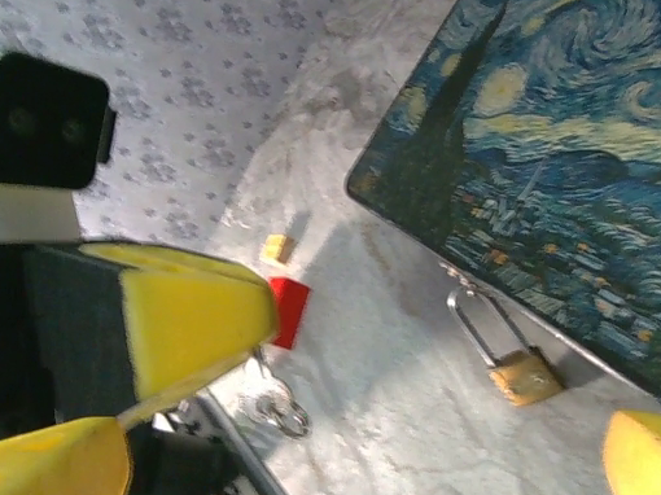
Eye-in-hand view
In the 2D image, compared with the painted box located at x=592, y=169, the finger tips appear lower.
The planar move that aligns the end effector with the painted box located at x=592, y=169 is 9 cm to the right and 1 cm up.
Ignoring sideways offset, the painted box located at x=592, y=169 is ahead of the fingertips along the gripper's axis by 13 cm.
